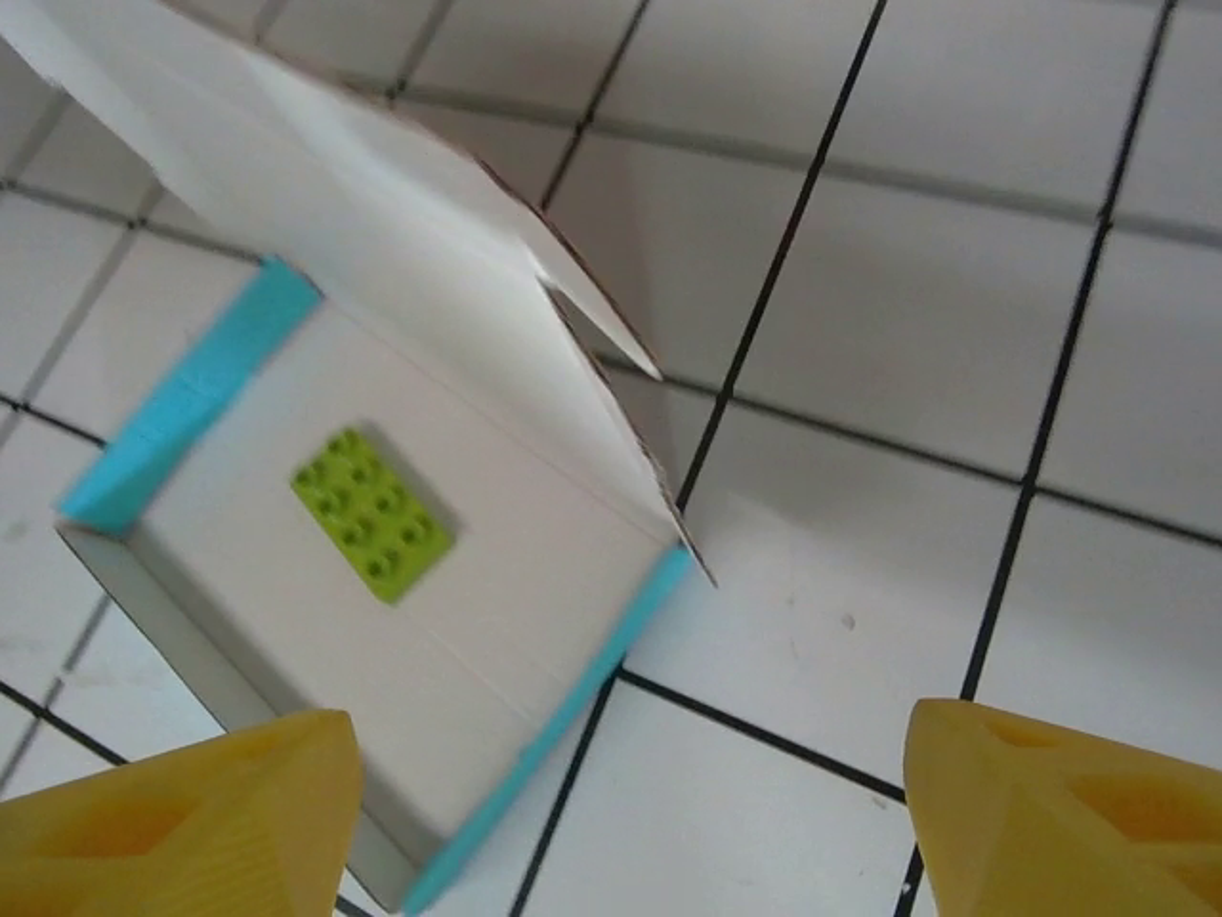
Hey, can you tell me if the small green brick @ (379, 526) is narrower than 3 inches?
yes
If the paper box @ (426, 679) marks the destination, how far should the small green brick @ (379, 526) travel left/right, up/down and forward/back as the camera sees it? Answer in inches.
right by 0.8 inches, down by 2.0 inches, back by 0.5 inches
